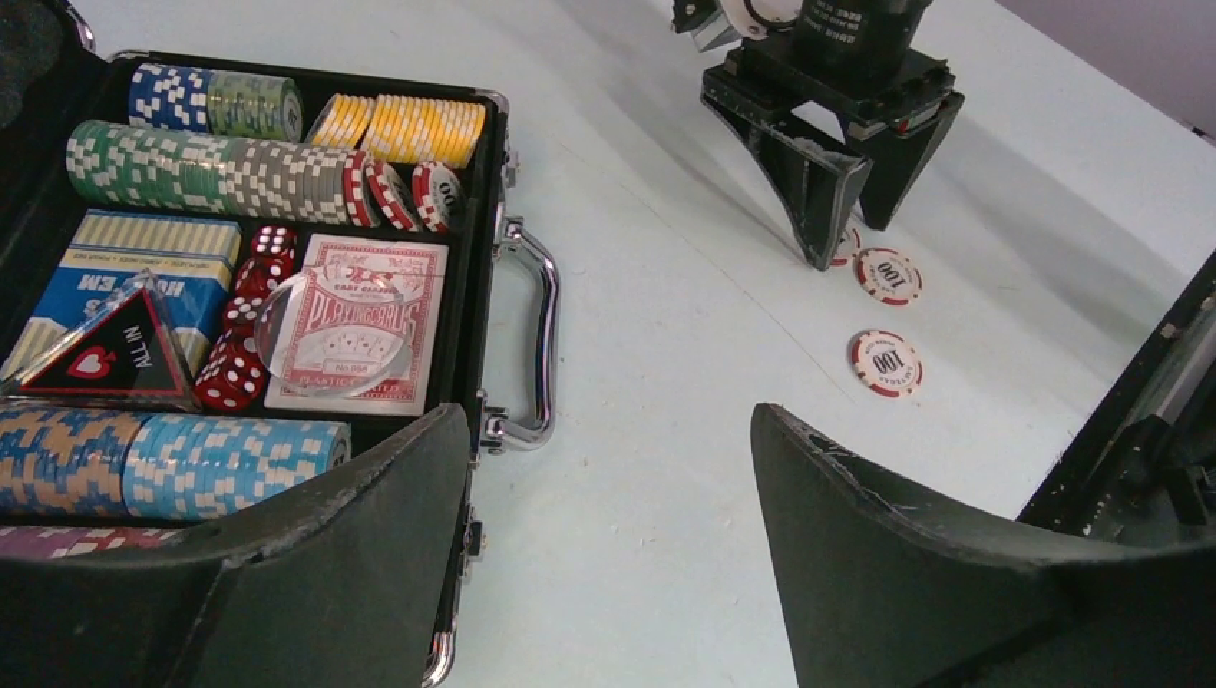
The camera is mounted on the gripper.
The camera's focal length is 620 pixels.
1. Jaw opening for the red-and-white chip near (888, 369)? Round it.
about 4cm
